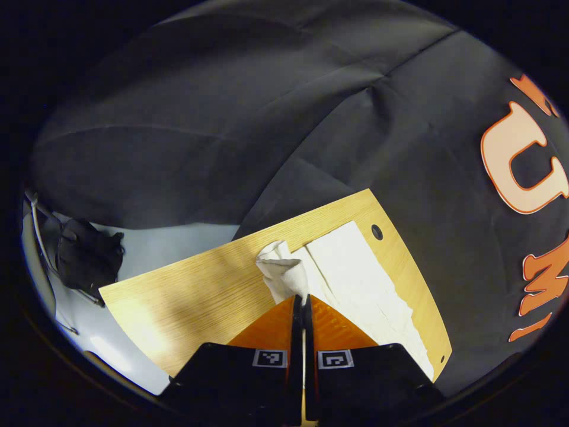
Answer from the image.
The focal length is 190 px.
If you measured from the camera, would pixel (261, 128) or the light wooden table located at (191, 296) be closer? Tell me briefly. Closer: the light wooden table located at (191, 296)
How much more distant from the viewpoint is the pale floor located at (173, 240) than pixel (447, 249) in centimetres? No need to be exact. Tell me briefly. It's 35 centimetres deeper.
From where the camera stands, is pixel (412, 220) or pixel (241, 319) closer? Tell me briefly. Pixel (241, 319) is closest.
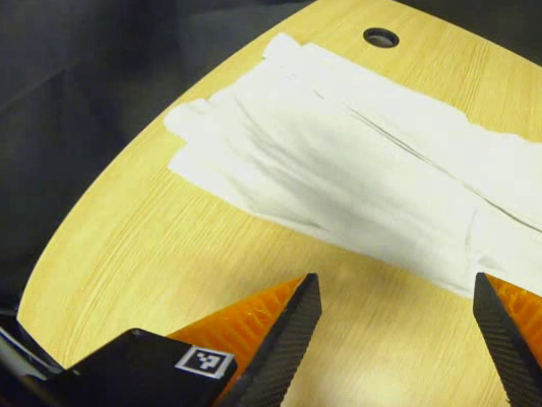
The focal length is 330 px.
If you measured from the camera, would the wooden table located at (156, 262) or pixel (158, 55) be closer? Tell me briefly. Closer: the wooden table located at (156, 262)
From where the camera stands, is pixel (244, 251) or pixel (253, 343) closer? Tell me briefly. Pixel (253, 343) is closest.
